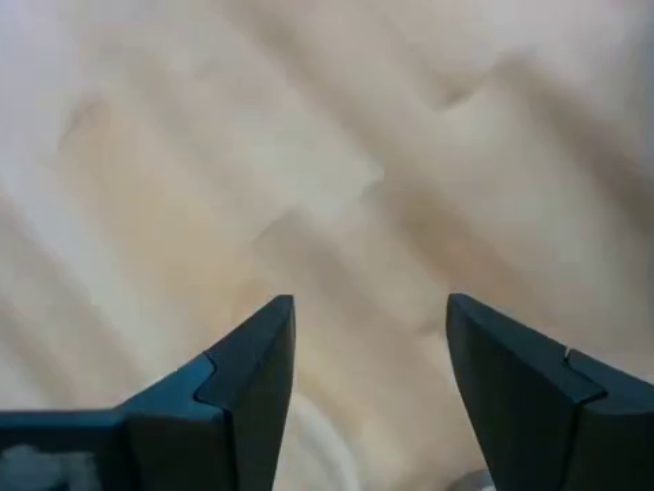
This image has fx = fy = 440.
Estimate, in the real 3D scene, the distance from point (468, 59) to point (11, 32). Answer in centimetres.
Just about 26.3 centimetres.
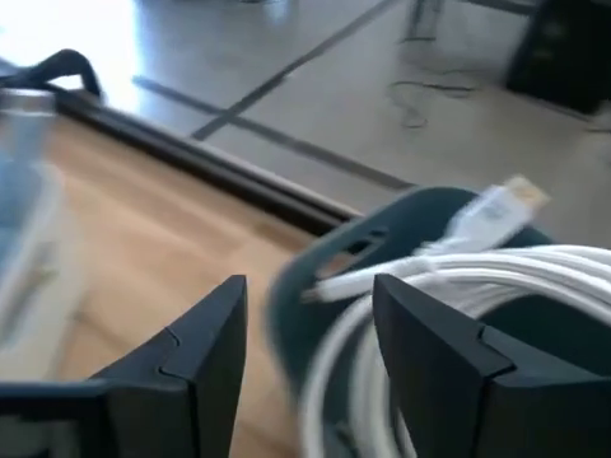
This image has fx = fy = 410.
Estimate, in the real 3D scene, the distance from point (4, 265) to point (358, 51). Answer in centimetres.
Just about 255.4 centimetres.
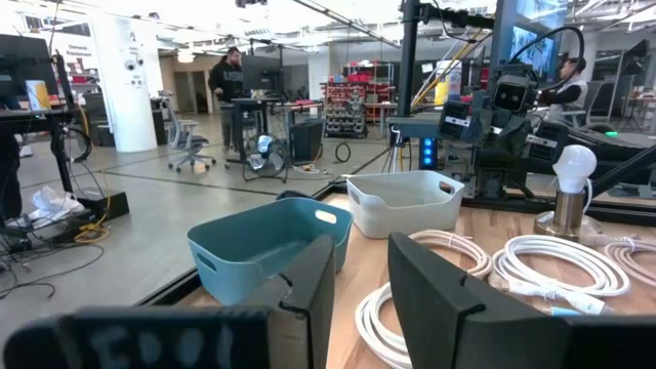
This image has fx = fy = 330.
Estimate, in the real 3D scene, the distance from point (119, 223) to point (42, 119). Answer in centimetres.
Just about 84.2 centimetres.
